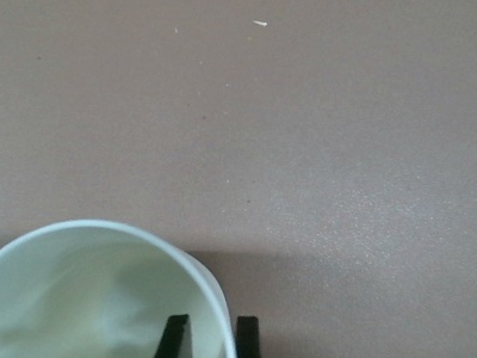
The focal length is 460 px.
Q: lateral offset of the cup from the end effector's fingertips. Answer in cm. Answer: left 5.1
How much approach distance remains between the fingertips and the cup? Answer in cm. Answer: 0.8
